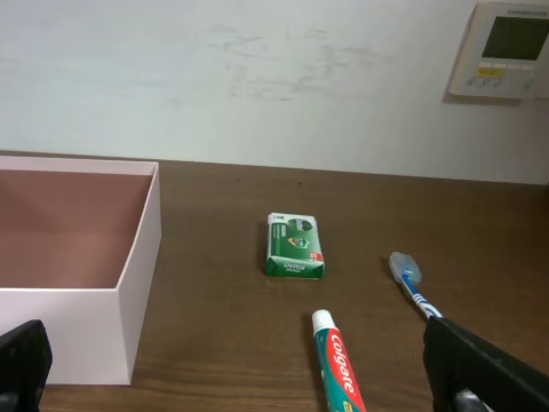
1. How far am I from the toothpaste located at [339, 378], measured at the fingertips? I need it in metres. Return JSON.
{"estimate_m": 0.200}
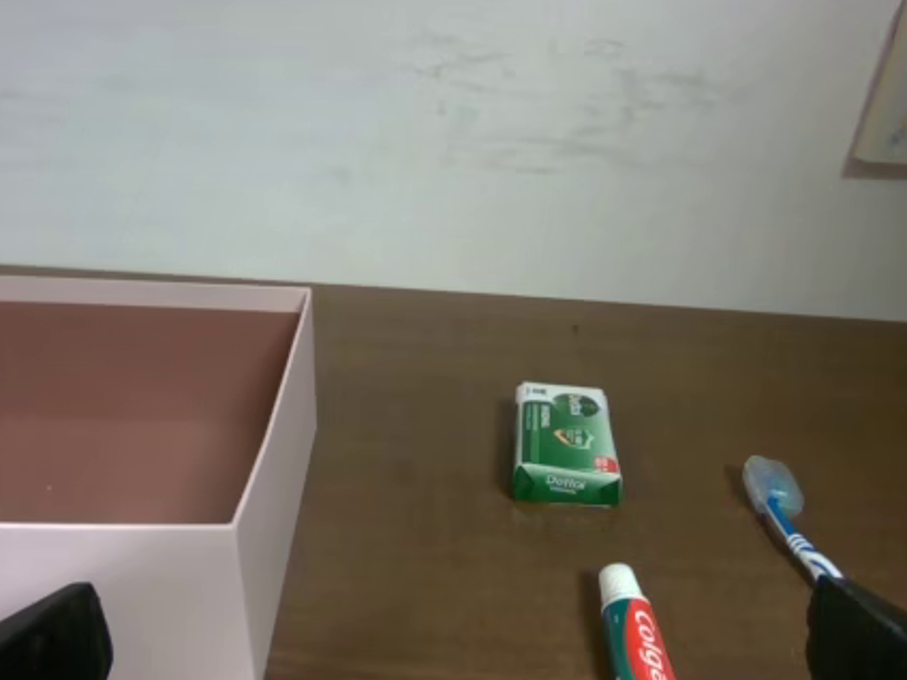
2. How far am I from the green carton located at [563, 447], measured at the fingertips? I need it in metres. Return JSON.
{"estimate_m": 0.292}
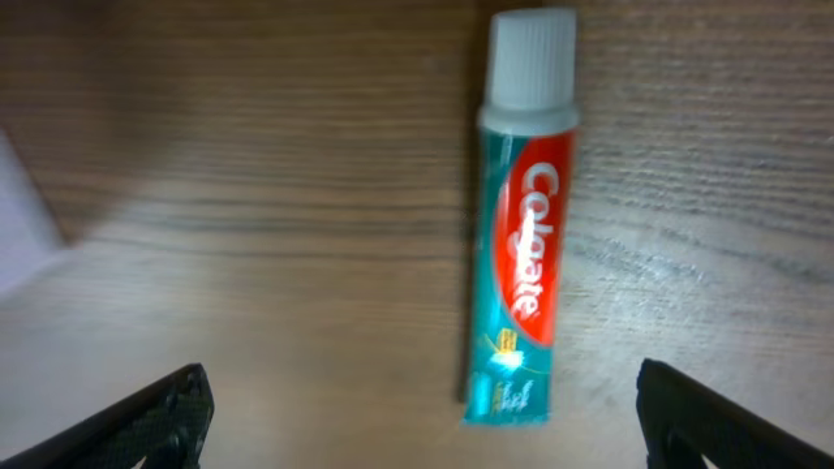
3. How far am I from the toothpaste tube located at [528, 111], measured at the fingertips? I need it in metres. Return JSON.
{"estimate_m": 0.066}
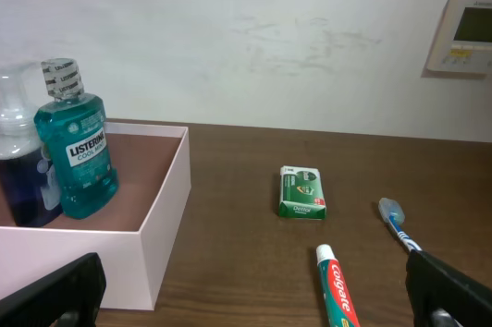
4. How far am I from the toothpaste tube located at [338, 300], measured at the fingertips? I need it in metres. Return JSON.
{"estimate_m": 0.199}
